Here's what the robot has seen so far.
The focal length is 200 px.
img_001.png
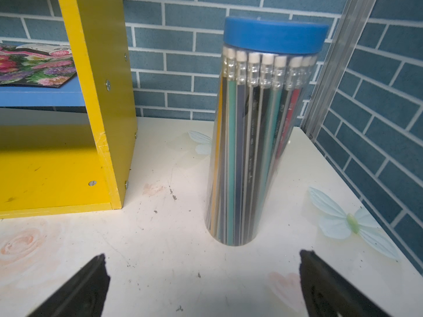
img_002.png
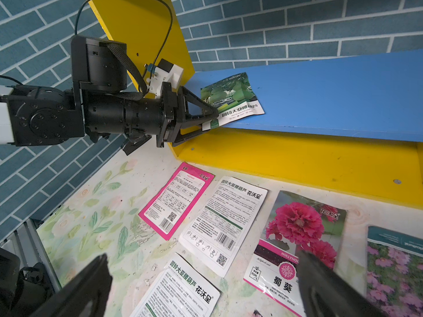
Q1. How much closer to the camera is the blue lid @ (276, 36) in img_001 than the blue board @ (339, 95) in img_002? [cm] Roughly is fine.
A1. 21 cm

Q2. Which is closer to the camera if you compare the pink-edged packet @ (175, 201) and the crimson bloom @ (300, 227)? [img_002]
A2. The crimson bloom

